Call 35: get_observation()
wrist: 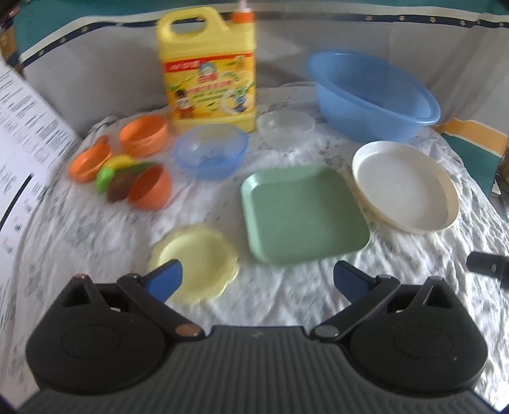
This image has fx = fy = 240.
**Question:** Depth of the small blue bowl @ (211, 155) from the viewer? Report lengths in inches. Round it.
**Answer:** 14

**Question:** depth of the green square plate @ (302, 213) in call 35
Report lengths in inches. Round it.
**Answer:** 11

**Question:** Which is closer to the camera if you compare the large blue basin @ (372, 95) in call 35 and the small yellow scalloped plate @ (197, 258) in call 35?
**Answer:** small yellow scalloped plate

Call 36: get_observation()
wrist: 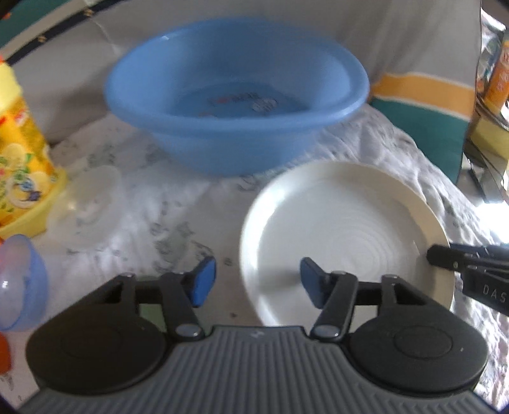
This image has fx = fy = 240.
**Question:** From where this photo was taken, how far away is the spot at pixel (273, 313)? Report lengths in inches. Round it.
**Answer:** 6

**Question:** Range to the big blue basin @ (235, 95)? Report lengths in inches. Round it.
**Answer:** 12

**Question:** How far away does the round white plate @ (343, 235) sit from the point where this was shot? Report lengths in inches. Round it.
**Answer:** 7

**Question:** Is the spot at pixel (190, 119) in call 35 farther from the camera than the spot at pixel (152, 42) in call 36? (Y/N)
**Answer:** Y

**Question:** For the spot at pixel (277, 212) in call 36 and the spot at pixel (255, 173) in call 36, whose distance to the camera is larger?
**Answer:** spot at pixel (255, 173) in call 36

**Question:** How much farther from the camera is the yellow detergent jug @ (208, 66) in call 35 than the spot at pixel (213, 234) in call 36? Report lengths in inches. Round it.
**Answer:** 4

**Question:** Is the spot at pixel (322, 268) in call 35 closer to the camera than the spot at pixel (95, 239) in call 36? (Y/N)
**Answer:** N

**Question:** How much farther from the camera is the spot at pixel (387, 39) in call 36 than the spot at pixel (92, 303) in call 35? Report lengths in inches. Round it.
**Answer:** 10

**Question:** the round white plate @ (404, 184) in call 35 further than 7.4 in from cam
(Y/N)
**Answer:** Y

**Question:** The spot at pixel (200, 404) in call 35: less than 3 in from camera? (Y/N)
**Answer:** Y

